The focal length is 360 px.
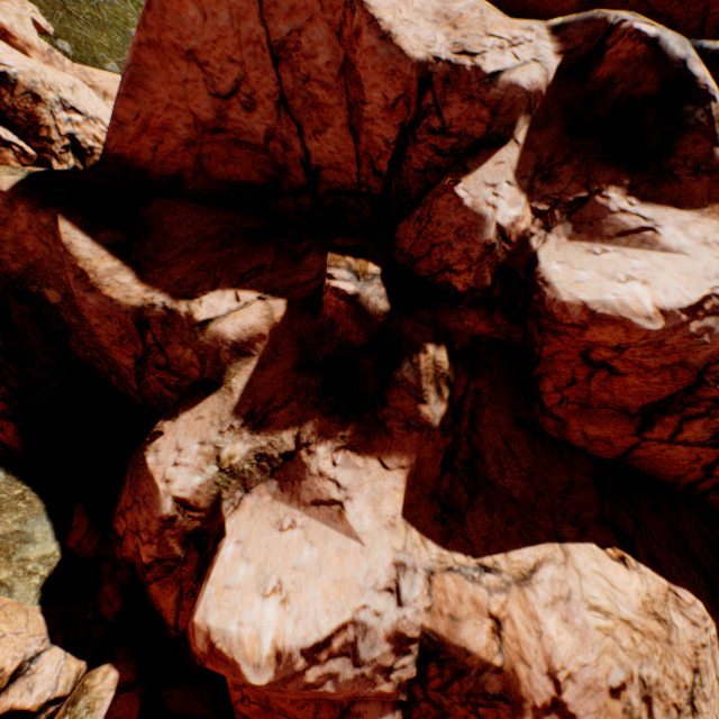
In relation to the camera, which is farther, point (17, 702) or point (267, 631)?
point (17, 702)

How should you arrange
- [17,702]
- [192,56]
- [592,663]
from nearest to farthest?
[592,663] < [17,702] < [192,56]

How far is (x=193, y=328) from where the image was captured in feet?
48.6

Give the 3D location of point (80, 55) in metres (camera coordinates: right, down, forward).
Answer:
(-19.89, -21.65, 25.61)

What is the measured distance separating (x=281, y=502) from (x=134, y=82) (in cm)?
2036

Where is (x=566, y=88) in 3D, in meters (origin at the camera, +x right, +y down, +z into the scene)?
(9.35, -12.24, 16.22)

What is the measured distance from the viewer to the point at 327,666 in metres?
10.2

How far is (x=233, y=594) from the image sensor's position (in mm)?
11352

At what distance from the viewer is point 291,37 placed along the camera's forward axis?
52.9 ft

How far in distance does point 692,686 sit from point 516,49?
2390 centimetres

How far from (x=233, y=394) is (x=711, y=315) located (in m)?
17.1

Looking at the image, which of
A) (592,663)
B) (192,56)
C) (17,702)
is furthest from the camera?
(192,56)

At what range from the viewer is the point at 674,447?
527 inches

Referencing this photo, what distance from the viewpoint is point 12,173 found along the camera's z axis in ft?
52.0

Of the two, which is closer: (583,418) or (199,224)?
(583,418)

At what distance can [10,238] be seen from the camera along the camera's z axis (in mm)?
15836

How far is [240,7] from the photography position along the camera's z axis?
1559cm

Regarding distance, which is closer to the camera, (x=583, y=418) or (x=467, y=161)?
(x=583, y=418)

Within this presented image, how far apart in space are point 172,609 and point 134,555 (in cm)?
310

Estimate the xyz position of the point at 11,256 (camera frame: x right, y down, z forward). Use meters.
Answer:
(-15.55, -4.60, 16.08)

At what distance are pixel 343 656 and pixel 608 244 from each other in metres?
17.2

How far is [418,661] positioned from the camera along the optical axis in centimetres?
1062

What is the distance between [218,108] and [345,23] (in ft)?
23.3
